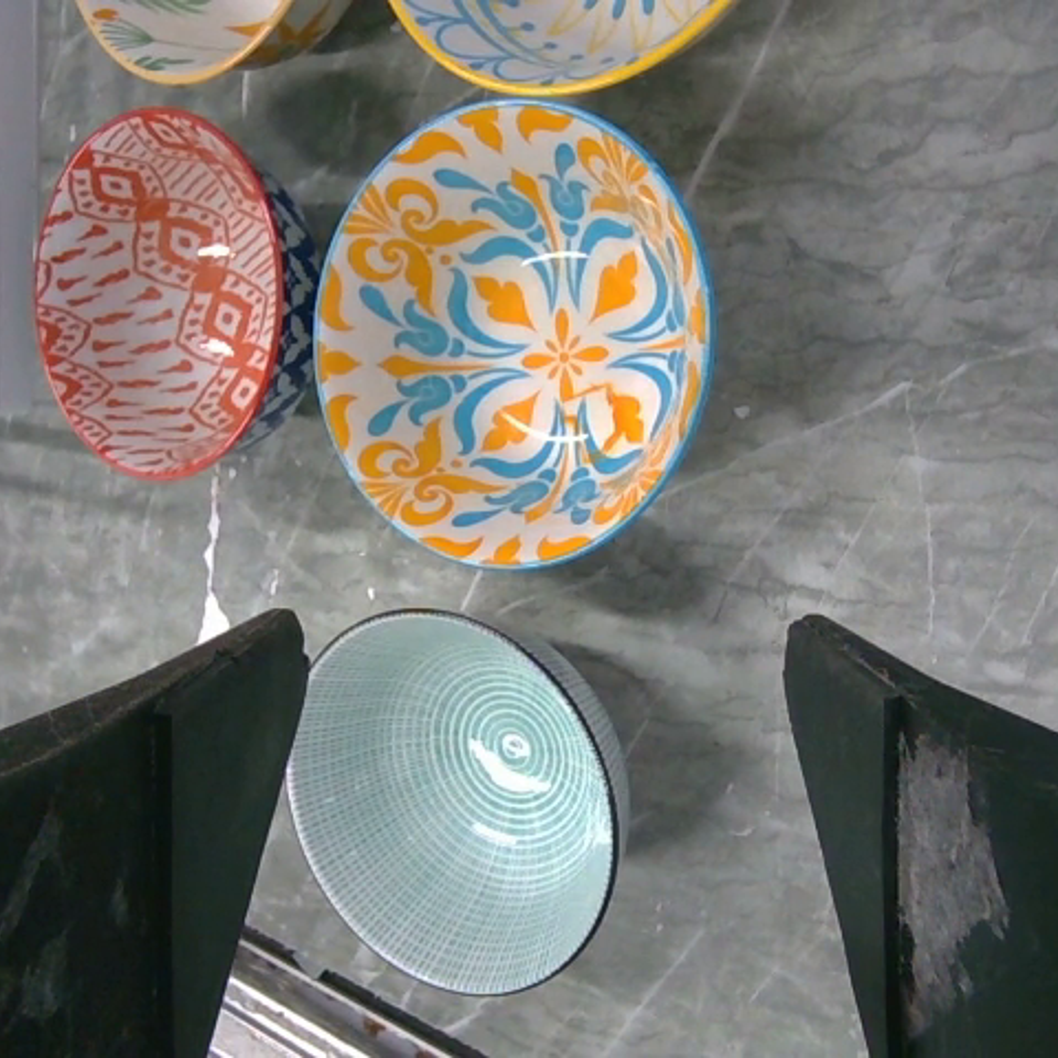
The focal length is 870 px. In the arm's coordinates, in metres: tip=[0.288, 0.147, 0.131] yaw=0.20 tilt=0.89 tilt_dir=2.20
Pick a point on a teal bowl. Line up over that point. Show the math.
Teal bowl: at (459, 781)
Going straight down, the gripper lands at: (754, 543)
Gap right in the image ≈ -0.095 m
Gap up in the image ≈ -0.086 m
Image right, in the arm's axes = (cos(yaw), sin(yaw)) = (cos(0.20), sin(0.20)) = (0.980, 0.199)
Image up, in the arm's axes = (-sin(yaw), cos(yaw)) = (-0.199, 0.980)
Move = gap right × image right + gap up × image up = -0.095 × (0.980, 0.199) + (-0.086) × (-0.199, 0.980) = (-0.076, -0.103) m
New position = tip + move = (0.288, 0.147) + (-0.076, -0.103) = (0.212, 0.044) m
Length of the move = √((-0.076)² + (-0.103)²) = 0.128 m
Already lined up (within 0.02 m)? 0.128 ≥ 0.02, so no
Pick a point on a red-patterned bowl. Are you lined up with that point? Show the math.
Red-patterned bowl: at (175, 254)
Going straight down, the gripper lands at: (754, 543)
Gap right in the image ≈ -0.215 m
Gap up in the image ≈ 0.098 m
Image right, in the arm's axes = (cos(yaw), sin(yaw)) = (cos(0.20), sin(0.20)) = (0.980, 0.199)
Image up, in the arm's axes = (-sin(yaw), cos(yaw)) = (-0.199, 0.980)
Move = gap right × image right + gap up × image up = -0.215 × (0.980, 0.199) + 0.098 × (-0.199, 0.980) = (-0.230, 0.053) m
New position = tip + move = (0.288, 0.147) + (-0.230, 0.053) = (0.058, 0.200) m
Length of the move = √((-0.230)² + 0.053²) = 0.236 m
Lined up (within 0.02 m)? 0.236 ≥ 0.02, so no
